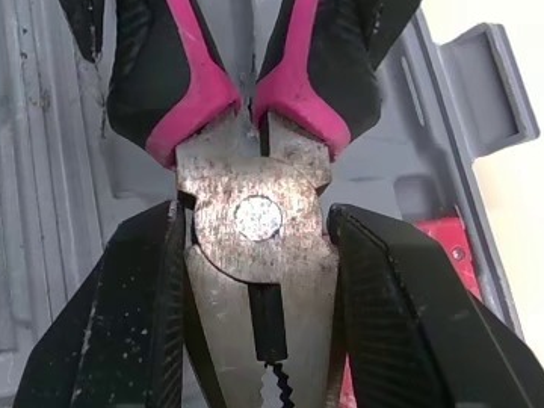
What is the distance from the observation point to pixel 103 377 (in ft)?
0.19

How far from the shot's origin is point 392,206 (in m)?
0.19

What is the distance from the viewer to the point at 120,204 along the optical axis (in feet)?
0.55

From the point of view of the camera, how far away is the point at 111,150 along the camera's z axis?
17.0cm

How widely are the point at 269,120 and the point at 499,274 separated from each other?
0.372 feet

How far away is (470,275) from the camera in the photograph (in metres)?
0.18

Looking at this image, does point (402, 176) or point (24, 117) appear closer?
point (24, 117)

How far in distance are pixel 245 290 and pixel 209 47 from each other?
4.3 centimetres

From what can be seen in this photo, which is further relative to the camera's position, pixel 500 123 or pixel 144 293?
pixel 500 123

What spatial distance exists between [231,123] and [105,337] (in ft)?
0.17

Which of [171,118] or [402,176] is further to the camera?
[402,176]

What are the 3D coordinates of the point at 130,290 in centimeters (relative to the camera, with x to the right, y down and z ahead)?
(-1.7, 1.0, 6.9)

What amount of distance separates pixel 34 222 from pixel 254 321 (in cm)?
8.7

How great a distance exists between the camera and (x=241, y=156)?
9.9 centimetres

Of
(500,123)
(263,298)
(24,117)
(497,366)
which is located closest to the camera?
(497,366)

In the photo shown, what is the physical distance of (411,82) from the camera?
0.669 feet

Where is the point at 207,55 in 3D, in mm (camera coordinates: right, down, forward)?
(-11, -26, 102)

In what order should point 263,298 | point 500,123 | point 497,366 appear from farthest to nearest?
point 500,123, point 263,298, point 497,366

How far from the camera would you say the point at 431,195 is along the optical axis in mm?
197

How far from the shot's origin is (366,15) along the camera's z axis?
0.10 meters

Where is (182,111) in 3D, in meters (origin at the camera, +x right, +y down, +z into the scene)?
(-0.015, -0.016, 0.100)

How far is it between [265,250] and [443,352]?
0.04 m

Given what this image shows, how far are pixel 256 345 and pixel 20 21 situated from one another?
0.13m
